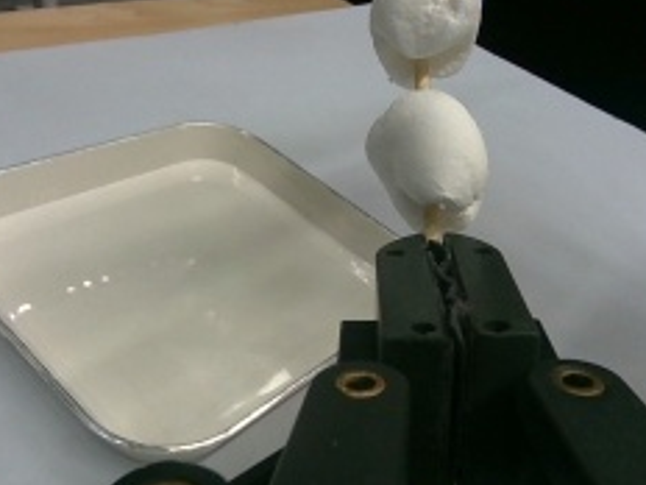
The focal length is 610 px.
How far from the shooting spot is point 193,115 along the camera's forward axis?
13.99 inches

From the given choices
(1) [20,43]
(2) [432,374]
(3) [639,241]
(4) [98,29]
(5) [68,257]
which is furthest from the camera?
(4) [98,29]

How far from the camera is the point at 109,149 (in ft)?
0.93

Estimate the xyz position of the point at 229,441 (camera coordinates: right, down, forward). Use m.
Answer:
(-0.029, 0.062, 0.189)

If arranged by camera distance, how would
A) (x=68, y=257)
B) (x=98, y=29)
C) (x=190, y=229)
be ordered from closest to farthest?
1. (x=68, y=257)
2. (x=190, y=229)
3. (x=98, y=29)

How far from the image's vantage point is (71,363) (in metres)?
0.21

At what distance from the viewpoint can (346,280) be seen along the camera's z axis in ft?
0.88

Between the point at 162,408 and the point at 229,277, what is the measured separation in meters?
0.07

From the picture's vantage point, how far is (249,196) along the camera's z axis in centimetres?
30.2

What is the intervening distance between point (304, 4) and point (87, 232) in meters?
0.40

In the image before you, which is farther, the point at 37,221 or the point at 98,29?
the point at 98,29

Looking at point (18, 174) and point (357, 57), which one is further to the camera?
point (357, 57)

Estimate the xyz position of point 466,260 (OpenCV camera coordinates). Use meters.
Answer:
(0.023, 0.003, 0.096)

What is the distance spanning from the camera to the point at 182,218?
279mm

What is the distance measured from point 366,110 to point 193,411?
25.9 cm

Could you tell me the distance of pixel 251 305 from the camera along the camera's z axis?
0.806 feet

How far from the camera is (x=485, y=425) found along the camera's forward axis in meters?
0.07

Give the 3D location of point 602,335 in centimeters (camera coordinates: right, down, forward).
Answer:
(13.4, 4.5, 27.7)

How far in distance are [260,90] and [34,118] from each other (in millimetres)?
133

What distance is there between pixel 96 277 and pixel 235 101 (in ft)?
0.56

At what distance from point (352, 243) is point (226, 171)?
0.08 m

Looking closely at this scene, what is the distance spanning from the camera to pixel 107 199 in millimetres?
279
